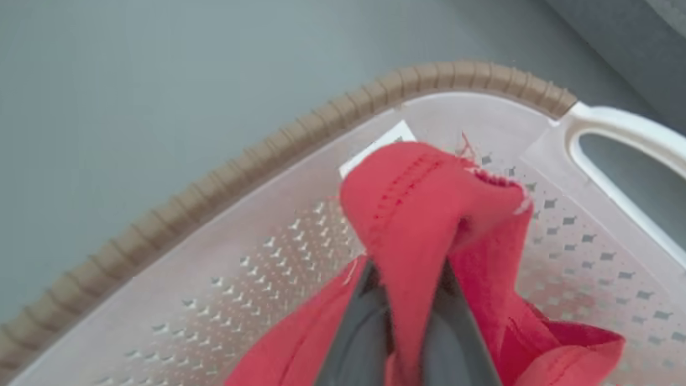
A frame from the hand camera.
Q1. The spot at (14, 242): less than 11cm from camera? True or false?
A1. false

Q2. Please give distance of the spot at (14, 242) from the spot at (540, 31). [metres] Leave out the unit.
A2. 0.416

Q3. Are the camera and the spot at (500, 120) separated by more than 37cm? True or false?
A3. false

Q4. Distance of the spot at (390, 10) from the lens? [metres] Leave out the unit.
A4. 0.342

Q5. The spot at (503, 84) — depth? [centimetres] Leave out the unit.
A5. 16.0

